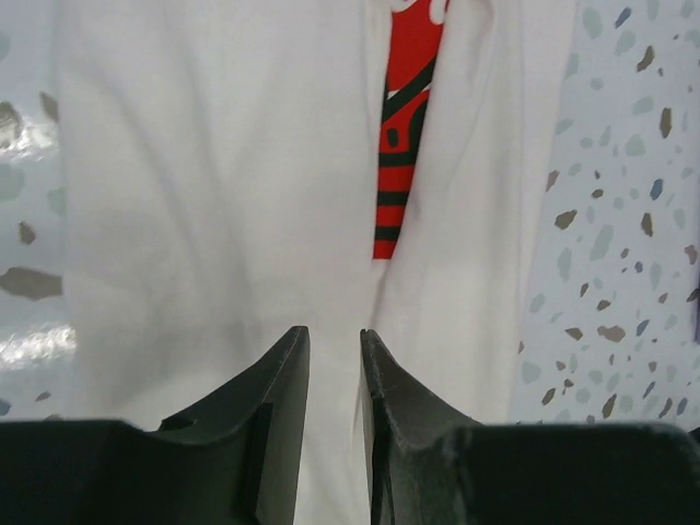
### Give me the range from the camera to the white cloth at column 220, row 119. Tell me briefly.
Estimated at 183 millimetres.

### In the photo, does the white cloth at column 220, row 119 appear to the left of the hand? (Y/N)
Y

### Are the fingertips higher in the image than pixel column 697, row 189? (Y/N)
N.

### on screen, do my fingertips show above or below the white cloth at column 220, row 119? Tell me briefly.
The fingertips appear below the white cloth at column 220, row 119 in the picture.

